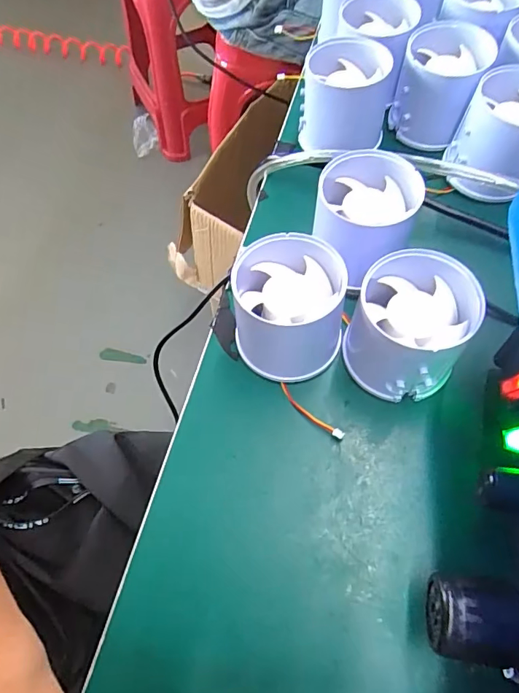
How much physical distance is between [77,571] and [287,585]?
0.194 metres

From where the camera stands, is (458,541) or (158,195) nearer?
(458,541)

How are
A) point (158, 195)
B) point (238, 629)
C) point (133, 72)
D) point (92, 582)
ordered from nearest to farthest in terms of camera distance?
point (238, 629)
point (92, 582)
point (133, 72)
point (158, 195)

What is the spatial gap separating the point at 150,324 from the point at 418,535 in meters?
2.031

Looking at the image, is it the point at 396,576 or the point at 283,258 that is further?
the point at 283,258

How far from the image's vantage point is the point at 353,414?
240 millimetres

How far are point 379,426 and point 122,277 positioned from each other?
197.5 centimetres

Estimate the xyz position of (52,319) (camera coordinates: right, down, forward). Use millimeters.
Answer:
(-972, -125, 2255)

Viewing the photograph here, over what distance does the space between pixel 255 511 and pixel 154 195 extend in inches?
66.43

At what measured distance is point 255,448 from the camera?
232 millimetres

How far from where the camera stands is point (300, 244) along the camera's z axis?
0.749 ft

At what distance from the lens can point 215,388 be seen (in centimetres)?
24.7

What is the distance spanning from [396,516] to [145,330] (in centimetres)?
203.7

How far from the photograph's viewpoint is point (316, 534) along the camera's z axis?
212 millimetres

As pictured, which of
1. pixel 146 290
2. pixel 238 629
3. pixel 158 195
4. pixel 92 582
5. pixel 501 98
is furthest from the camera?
pixel 146 290

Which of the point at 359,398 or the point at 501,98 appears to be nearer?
the point at 359,398

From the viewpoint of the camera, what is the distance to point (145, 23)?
1.286 m

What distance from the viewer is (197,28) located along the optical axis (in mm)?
1331

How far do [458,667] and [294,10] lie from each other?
879 mm

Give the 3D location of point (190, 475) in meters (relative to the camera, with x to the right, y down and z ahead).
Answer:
(-0.032, 0.061, 0.226)

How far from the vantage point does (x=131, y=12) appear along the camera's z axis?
1.284 m

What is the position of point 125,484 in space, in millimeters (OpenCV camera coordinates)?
(-107, 110, 383)

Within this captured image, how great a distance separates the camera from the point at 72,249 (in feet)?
6.805
